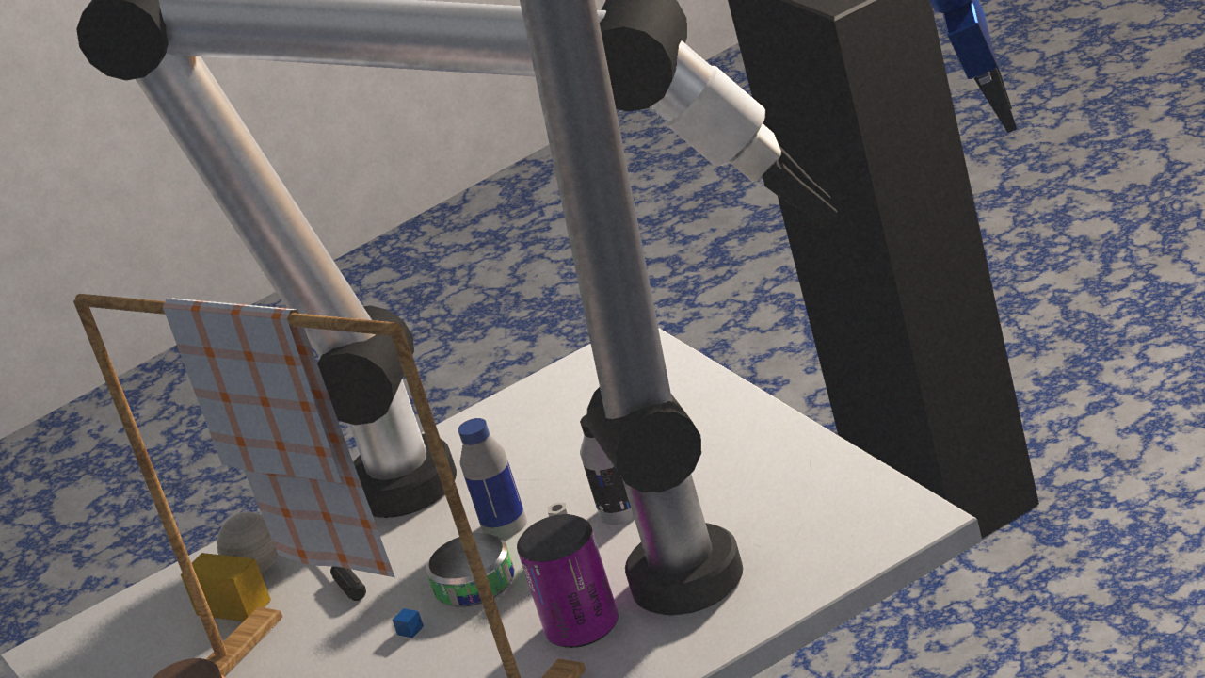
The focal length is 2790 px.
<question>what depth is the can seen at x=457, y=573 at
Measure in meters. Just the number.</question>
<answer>2.77</answer>
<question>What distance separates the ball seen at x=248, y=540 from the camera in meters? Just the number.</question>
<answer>2.89</answer>
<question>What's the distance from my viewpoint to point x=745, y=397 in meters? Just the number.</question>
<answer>2.99</answer>
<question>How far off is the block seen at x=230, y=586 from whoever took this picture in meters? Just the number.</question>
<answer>2.84</answer>
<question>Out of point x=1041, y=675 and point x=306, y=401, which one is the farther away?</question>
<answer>point x=1041, y=675</answer>
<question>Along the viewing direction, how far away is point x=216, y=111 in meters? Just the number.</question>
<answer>2.78</answer>
